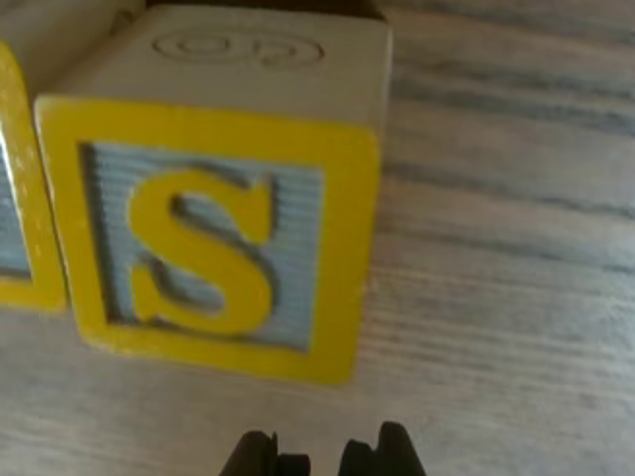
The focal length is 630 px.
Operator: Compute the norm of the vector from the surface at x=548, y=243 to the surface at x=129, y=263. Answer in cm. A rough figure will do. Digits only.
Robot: 6
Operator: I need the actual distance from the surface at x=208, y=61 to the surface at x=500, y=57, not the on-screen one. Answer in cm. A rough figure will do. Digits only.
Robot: 4
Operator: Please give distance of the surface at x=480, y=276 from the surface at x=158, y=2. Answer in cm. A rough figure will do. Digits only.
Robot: 6
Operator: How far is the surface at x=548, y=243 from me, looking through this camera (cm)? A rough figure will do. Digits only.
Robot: 9
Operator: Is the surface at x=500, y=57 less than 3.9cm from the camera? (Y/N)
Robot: N
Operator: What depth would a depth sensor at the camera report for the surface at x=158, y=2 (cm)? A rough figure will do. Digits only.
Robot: 8
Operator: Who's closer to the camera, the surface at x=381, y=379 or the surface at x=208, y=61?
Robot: surface at x=208, y=61
